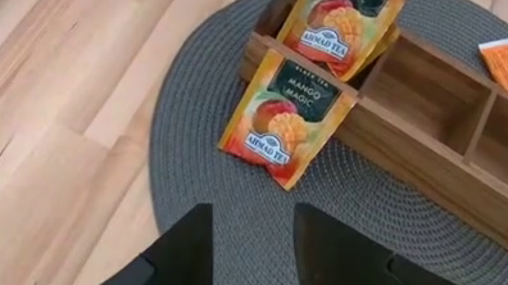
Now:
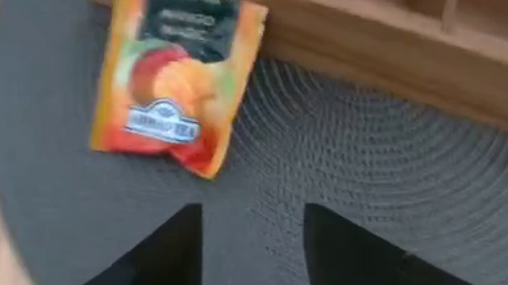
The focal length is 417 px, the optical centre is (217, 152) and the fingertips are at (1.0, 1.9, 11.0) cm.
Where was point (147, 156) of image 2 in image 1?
[251, 163]
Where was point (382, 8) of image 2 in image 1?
[425, 135]
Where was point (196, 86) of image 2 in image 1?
[296, 133]
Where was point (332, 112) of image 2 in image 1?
[370, 184]
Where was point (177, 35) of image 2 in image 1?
[294, 97]
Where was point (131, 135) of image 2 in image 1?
[245, 148]
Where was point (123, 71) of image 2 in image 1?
[253, 107]
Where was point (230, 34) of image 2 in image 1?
[327, 107]
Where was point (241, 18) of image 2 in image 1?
[337, 100]
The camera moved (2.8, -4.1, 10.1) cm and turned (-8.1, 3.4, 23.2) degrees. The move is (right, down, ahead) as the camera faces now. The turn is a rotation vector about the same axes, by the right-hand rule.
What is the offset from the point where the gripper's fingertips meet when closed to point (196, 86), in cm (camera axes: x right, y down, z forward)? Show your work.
Match in image 1: (296, 133)
Lens distortion: small
With the camera's turn undone = (296, 133) rotated by (8.1, -3.4, -23.2) degrees = (247, 50)
Parallax in x = 247 - 196 = 51 px
Pixels from centre = 247 - 217 = 30 px
Depth = (focal length × move right - pixels from centre × move ahead) / parallax = (417 × 2.8 - 30 × 10.1) / 51 = (1167.6 - 303) / 51 = 864.6 / 51 = 17.0 cm
Right of the camera = (x - centre x) × depth / focal length = (196 - 217) × 17.0 / 417 = -0.9 cm
Down from the camera = (y - centre y) × depth / focal length = (86 - 152) × 17.0 / 417 = -2.7 cm
From the fingertips = (right, down, depth) - fingertips = (-0.9, -2.7, 17.0) - (1.0, 1.9, 11.0) = (-1.9, -4.6, 6.0) cm
Would the fingertips close on that exact spot? no
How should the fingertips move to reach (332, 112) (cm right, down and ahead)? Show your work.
Match in image 1: (370, 184)
Lens distortion: small
With the camera's turn undone = (370, 184) rotated by (8.1, -3.4, -23.2) degrees = (333, 69)
Parallax in y = 69 - 112 = -43 px
Pixels from centre = 69 - 152 = -83 px
Depth = (focal length × move down - pixels from centre × move ahead) / parallax = (417 × (-4.1) - (-83) × 10.1) / (-43) = (-1709.7 - (-838.3)) / (-43) = -871.4 / (-43) = 20.3 cm
Right of the camera = (x - centre x) × depth / focal length = (332 - 217) × 20.3 / 417 = 5.6 cm
Down from the camera = (y - centre y) × depth / focal length = (112 - 152) × 20.3 / 417 = -1.9 cm
From the fingertips = (right, down, depth) - fingertips = (5.6, -1.9, 20.3) - (1.0, 1.9, 11.0) = (4.6, -3.8, 9.3) cm
Would the fingertips close on that exact spot? no
